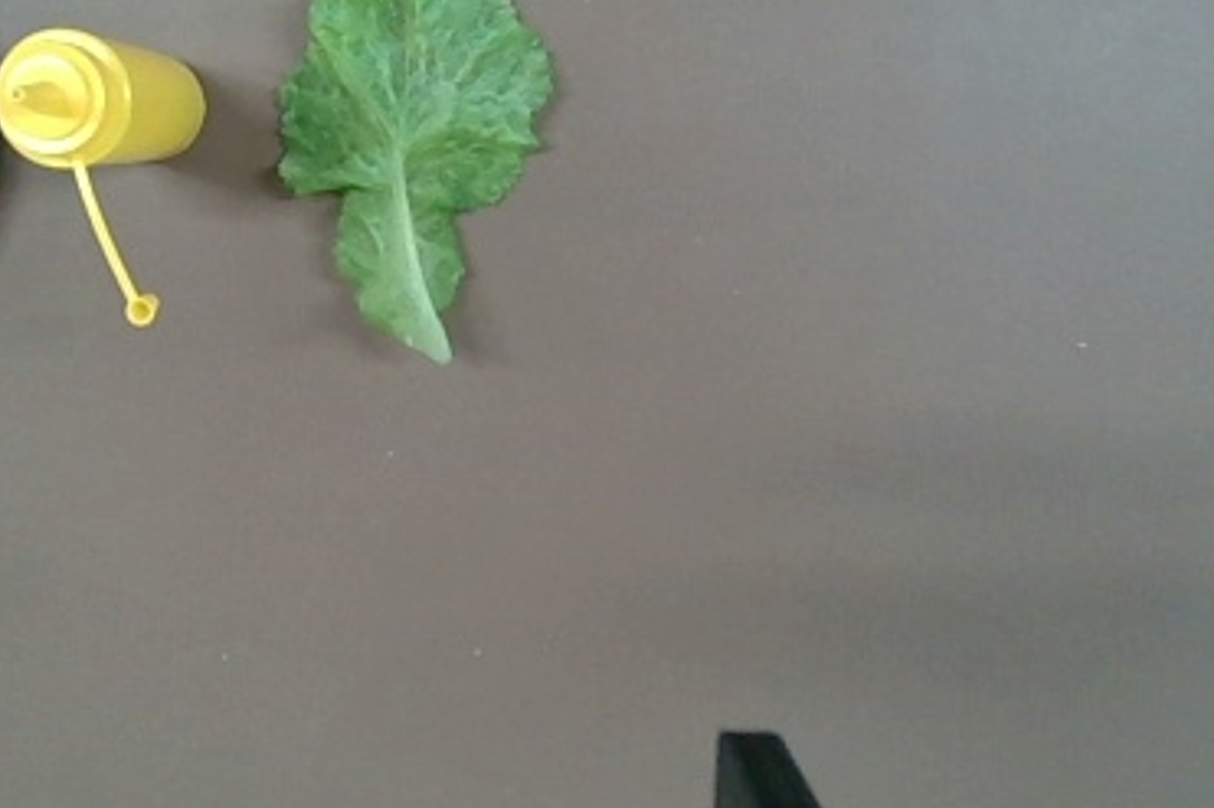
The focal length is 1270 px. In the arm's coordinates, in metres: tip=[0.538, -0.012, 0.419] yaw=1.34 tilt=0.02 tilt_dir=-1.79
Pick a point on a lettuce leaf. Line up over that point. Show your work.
Lettuce leaf: pixel (420, 83)
Where the gripper would land: (428, 335)
Offset right in the image ≈ -0.004 m
Offset up in the image ≈ 0.107 m
Image right, in the arm's axes = (cos(yaw), sin(yaw)) = (cos(1.34), sin(1.34)) = (0.229, 0.973)
Image up, in the arm's axes = (-sin(yaw), cos(yaw)) = (-0.973, 0.229)
Move = offset right · image right + offset up · image up = -0.004 · (0.229, 0.973) + 0.107 · (-0.973, 0.229) = (-0.105, 0.021) m
Target = tip + move = (0.538, -0.012) + (-0.105, 0.021) = (0.433, 0.009) m
Length of the move = √((-0.105)² + 0.021²) = 0.107 m
Lined up before moving (within 0.02 m)? 0.107 ≥ 0.02, so no
